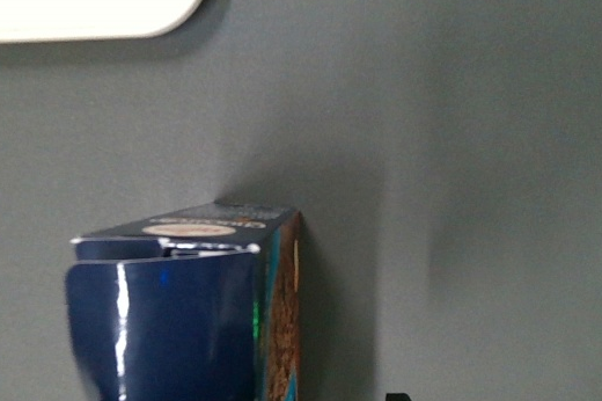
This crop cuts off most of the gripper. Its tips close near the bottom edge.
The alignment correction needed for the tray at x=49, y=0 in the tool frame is 9 cm to the left and 16 cm up.
